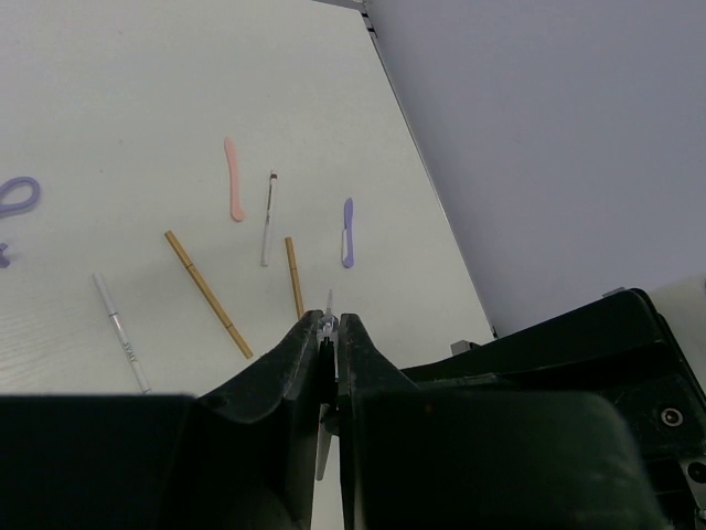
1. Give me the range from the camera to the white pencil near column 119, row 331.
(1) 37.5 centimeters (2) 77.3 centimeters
(1)
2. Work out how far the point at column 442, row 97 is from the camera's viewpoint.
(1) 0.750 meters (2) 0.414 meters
(1)
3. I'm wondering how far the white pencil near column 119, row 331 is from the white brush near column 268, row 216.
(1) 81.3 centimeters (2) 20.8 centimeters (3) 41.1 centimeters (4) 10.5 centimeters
(2)
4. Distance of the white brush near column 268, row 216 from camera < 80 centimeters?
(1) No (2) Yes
(2)
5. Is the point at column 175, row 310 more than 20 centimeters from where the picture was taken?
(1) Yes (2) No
(1)
